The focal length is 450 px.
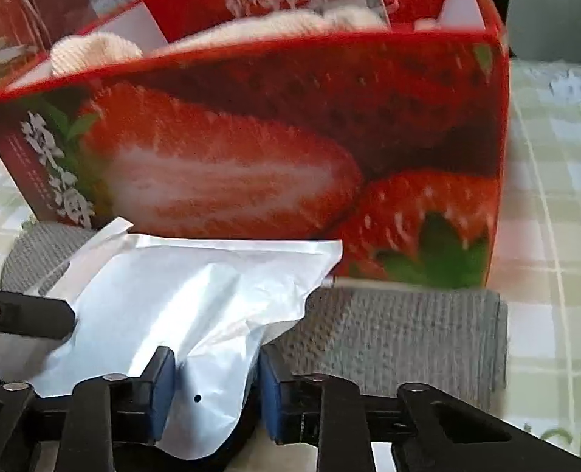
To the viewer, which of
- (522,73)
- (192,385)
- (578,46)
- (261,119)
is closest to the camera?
(192,385)

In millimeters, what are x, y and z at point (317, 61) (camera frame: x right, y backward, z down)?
(12, -160, -65)

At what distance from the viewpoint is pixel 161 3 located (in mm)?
391

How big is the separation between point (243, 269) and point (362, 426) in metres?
0.099

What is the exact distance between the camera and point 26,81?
27.8cm

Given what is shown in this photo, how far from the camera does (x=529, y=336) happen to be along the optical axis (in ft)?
0.621

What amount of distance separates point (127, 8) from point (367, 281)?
34.0 cm

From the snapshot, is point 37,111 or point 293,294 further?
point 37,111

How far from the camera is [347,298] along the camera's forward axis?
19.7 cm

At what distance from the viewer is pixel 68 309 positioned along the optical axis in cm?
16.4

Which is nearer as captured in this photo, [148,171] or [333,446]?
[333,446]

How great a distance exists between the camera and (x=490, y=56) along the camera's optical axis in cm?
13.7

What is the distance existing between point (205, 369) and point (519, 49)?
1.319 metres

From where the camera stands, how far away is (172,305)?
15.9 cm

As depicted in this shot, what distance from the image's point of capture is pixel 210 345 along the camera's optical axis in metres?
0.143

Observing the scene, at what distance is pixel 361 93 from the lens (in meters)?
0.164

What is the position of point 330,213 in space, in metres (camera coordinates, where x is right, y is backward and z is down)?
(0.019, -0.211, -0.011)

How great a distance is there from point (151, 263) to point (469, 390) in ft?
0.425

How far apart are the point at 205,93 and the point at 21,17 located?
0.629m

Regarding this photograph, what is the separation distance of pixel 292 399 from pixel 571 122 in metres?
0.344

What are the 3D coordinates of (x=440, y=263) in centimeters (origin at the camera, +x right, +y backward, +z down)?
(7.3, -20.9, 1.2)

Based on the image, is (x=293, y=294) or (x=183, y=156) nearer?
(x=293, y=294)

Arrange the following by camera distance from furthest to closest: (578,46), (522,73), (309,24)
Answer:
(578,46) → (522,73) → (309,24)
